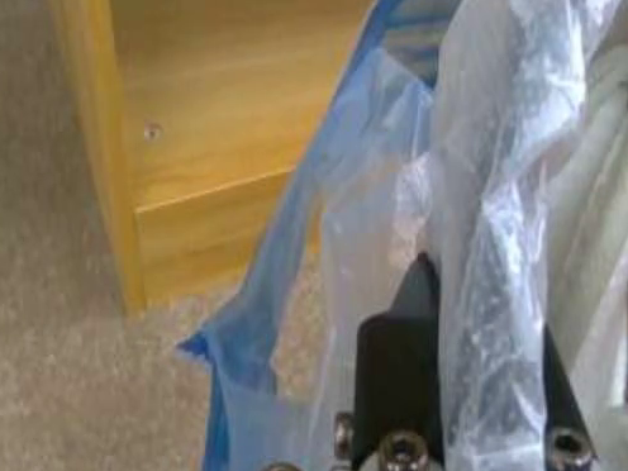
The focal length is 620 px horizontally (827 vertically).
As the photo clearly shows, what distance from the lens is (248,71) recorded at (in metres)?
0.609

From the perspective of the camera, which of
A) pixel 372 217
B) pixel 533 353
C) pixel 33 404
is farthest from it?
pixel 33 404

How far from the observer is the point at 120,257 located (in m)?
0.526

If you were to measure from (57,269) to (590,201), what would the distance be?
52.5 cm

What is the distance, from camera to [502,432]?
0.302ft

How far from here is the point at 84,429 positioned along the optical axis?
498 mm

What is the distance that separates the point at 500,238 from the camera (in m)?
0.100

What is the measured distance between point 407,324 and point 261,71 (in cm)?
51.6

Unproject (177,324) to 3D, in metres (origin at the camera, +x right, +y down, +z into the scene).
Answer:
(-0.118, 0.059, 0.557)

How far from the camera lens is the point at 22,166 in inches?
25.45

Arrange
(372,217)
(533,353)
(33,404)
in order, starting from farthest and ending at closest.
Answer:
(33,404) → (372,217) → (533,353)

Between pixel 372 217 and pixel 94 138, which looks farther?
pixel 94 138

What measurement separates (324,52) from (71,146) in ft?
0.878

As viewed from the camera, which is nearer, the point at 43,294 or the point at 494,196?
the point at 494,196

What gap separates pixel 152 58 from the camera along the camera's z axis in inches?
23.71

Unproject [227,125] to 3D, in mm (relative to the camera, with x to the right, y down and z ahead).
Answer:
(-74, -71, 565)

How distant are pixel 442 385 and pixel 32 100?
2.261 ft

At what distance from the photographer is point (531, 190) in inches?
4.00

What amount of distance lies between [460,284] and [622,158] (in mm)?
74

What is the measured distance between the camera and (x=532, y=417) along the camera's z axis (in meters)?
0.093

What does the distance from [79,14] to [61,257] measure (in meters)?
0.202

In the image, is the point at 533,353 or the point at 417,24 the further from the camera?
the point at 417,24

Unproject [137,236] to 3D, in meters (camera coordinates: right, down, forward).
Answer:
(-0.139, 0.001, 0.515)
